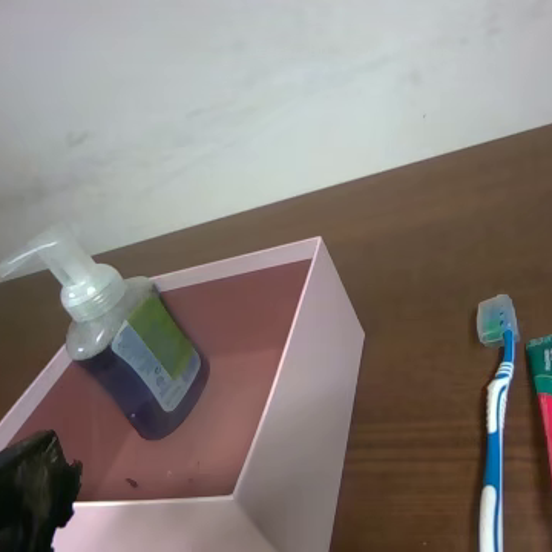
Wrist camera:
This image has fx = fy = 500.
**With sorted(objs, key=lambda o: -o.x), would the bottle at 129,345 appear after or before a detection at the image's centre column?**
after

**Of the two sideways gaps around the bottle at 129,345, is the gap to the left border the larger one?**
no

